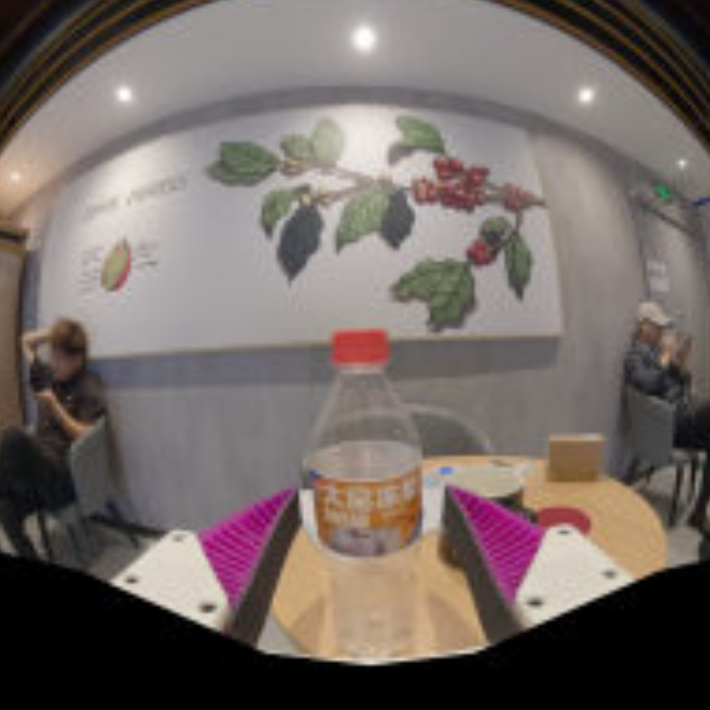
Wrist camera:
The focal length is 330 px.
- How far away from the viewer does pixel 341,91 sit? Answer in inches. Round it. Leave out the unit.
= 52
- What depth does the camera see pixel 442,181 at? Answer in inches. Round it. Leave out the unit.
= 52
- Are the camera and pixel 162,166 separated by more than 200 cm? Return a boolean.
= False
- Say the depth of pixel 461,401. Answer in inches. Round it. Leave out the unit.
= 55
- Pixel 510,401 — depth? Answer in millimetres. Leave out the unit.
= 1403
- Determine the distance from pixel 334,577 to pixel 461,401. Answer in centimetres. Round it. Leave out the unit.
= 131
